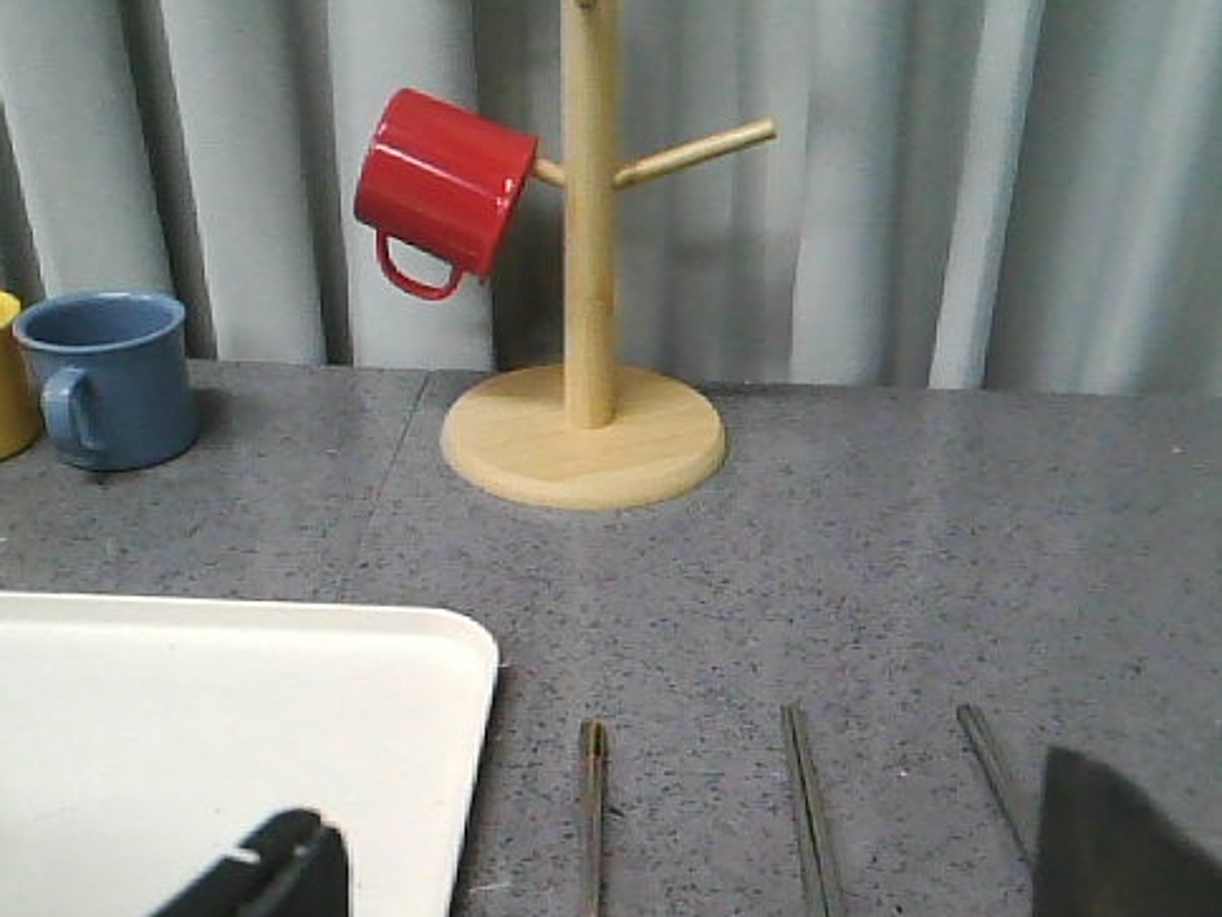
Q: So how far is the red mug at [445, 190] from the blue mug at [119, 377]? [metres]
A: 0.178m
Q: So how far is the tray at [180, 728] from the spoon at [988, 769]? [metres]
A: 0.293m
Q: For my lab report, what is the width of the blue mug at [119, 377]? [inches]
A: 2.7in
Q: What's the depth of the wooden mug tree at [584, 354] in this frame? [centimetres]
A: 63.1cm
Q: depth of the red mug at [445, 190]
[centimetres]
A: 57.1cm
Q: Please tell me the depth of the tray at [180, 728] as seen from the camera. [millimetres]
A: 452mm
